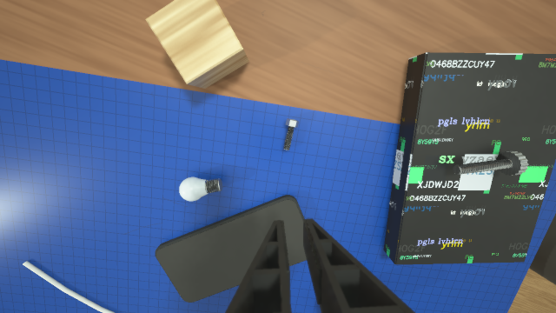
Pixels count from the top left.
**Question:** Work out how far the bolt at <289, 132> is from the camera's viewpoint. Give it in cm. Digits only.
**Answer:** 18.6

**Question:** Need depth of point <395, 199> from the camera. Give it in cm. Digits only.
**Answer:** 20.1

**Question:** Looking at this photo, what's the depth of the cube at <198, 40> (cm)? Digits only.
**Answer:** 13.5

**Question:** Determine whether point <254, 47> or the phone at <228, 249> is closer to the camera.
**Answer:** point <254, 47>

